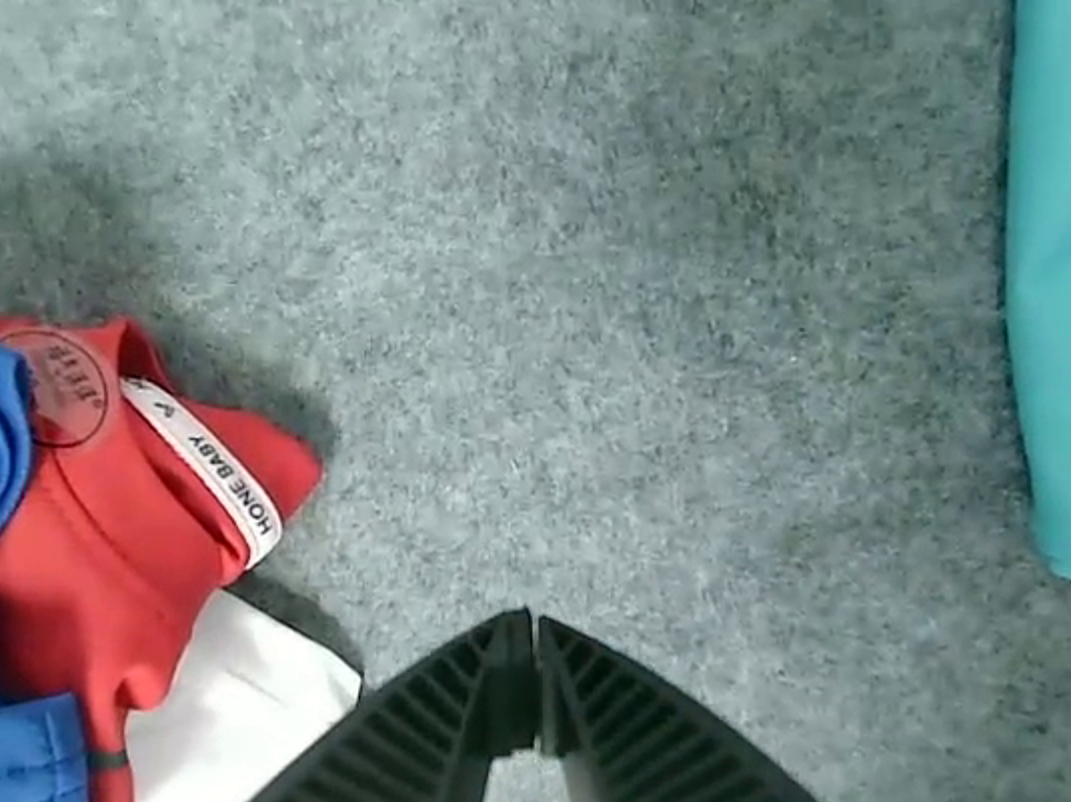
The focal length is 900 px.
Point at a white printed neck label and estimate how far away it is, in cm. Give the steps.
Pixel: (199, 471)
Endpoints: (151, 382), (272, 549)
Size in the image = √((272 - 151)² + (549 - 382)²) = 206 px
Real size ≈ 4.8 cm
Depth = focal length × real size / size in the image = 900 × 4.8 / 206 = 21.0 cm
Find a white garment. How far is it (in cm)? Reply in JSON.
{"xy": [231, 739], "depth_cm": 21.7}
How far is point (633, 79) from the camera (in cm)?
20.9
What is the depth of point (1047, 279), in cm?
20.1
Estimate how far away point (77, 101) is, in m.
0.217
